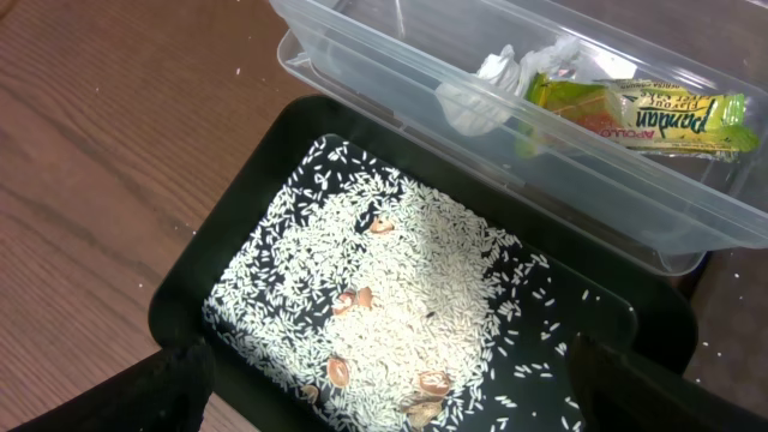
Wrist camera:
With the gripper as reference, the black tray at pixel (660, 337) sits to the right.
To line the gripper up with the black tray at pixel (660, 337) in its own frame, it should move 15.5 centimetres right and 8.5 centimetres down.
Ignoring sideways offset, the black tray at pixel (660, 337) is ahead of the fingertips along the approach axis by 9.5 centimetres.
